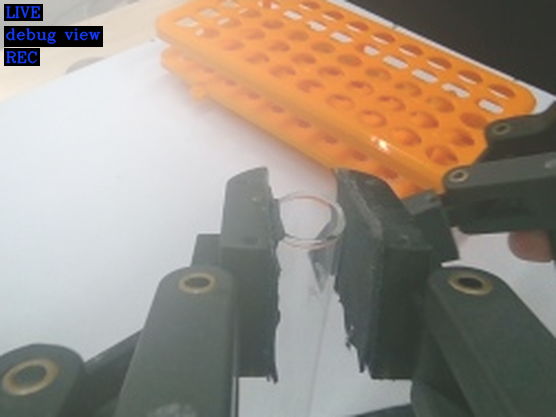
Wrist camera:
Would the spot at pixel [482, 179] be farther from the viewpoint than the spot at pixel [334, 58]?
No
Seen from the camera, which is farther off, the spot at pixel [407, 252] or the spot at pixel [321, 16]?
The spot at pixel [321, 16]
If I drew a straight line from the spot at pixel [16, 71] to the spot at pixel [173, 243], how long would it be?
0.25 metres
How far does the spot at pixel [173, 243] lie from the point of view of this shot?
0.27 metres
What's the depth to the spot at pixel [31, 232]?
0.26 metres
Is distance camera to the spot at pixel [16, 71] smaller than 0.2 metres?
No
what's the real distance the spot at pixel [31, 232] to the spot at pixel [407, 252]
0.24 metres
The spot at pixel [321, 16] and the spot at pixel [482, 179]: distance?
0.27 metres
